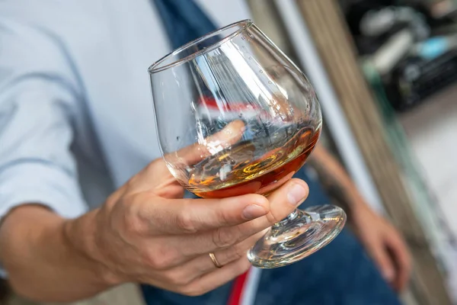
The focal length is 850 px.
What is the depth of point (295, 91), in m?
0.43
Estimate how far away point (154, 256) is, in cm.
45.0
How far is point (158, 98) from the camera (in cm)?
43.3
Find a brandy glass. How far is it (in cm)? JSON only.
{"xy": [242, 130], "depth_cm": 42.9}
